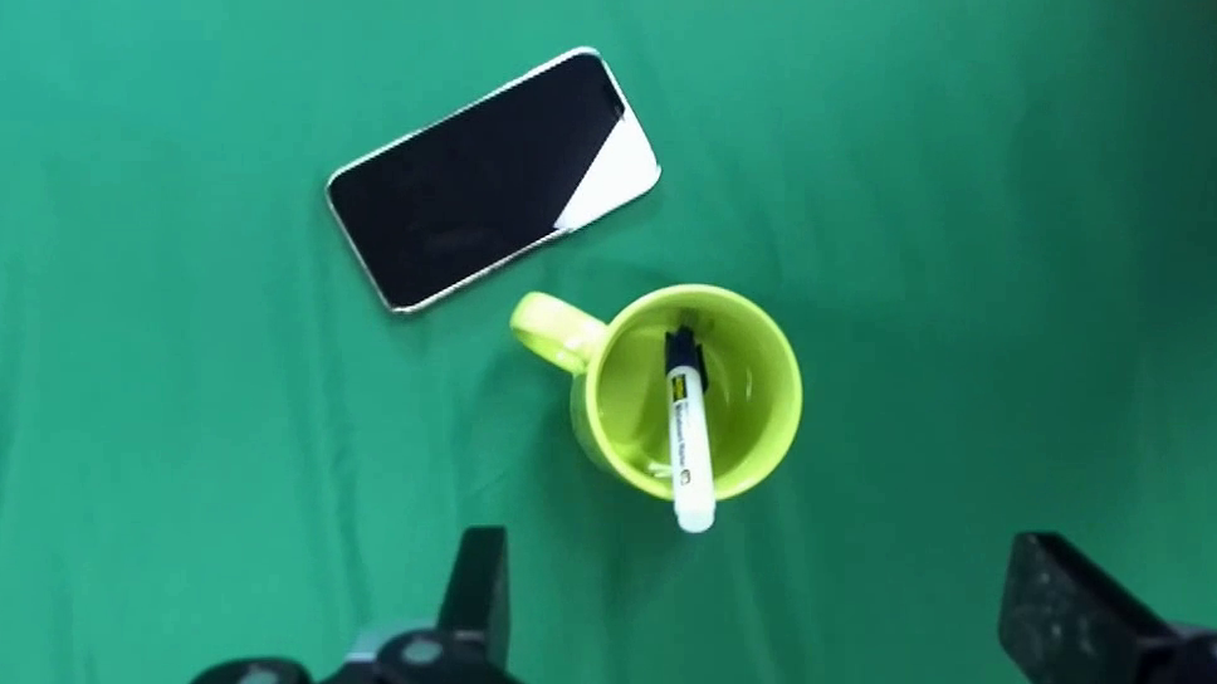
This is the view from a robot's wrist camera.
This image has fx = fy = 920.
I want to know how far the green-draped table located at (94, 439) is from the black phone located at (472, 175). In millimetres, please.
~213 mm
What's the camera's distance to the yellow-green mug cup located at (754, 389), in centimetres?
~40.7 cm
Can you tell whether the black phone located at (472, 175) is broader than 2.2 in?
yes
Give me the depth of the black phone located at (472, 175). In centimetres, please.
~43.5 cm
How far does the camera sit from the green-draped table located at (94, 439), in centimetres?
~42.4 cm
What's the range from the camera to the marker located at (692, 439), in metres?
~0.363 m
